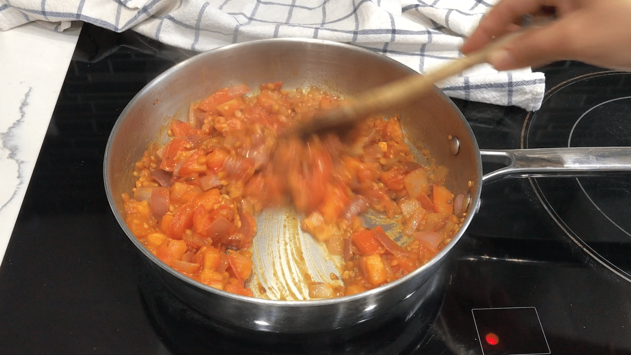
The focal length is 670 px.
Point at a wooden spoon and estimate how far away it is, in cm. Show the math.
Pixel: (397, 92)
Opposite edges: (291, 132), (529, 28)
Span in the image = sqrt((529 - 291)**2 + (132 - 28)**2) = 260 px
Real span ~ 18.2 cm
Distance = focal length * real span / span in the image = 670 * 18.2 / 260 = 46.9 cm
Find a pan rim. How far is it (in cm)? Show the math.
Pixel: (261, 300)
Opposite edges: (106, 148), (473, 215)
Span in the image = sqrt((473 - 106)**2 + (215 - 148)**2) = 373 px
Real span ~ 22.9 cm
Distance = focal length * real span / span in the image = 670 * 22.9 / 373 = 41.1 cm
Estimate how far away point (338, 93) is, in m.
0.610
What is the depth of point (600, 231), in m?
0.501
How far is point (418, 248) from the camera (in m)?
0.496
